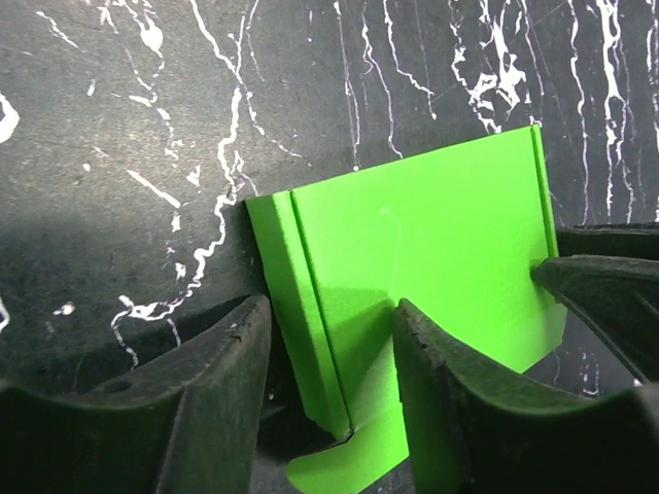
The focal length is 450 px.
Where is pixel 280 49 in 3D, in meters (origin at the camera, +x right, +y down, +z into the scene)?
(-0.017, -0.067, 0.152)

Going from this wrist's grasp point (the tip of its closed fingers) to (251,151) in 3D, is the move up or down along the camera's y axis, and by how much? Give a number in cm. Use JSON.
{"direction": "up", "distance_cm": 5.1}

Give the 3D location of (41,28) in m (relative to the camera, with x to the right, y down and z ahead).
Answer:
(-0.075, -0.057, 0.117)

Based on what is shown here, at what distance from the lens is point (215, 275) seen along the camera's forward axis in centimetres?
14.3

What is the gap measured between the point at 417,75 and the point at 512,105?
0.062 metres

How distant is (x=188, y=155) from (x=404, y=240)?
74mm

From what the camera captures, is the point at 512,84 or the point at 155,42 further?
the point at 512,84

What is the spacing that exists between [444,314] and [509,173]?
6.4 cm

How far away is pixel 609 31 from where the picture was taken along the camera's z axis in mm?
261

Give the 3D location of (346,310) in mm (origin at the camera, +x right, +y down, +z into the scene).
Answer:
(5, 20, 138)

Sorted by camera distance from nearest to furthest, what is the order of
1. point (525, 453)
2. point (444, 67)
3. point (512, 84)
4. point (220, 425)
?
point (525, 453) < point (220, 425) < point (444, 67) < point (512, 84)

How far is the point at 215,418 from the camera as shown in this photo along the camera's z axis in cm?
8.1

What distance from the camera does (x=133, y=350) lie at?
0.131 meters

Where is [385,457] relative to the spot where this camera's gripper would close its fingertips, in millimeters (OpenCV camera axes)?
(19, 53, 1)

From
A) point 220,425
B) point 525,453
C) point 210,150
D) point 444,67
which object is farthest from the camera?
point 444,67

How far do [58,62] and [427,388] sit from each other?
0.124 metres

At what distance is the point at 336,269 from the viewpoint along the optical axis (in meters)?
0.136

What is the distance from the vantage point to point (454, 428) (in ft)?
0.227

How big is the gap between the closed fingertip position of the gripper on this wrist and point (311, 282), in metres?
0.019

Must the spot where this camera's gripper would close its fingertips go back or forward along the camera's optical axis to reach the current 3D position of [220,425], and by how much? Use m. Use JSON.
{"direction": "back", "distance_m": 0.064}

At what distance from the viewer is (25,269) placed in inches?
4.59

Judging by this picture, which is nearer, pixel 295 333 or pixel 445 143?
pixel 295 333

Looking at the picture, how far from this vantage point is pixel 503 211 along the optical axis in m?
0.177

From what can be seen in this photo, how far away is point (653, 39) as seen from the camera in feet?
0.952

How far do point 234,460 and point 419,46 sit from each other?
167mm

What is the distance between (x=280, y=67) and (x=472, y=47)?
0.099 m
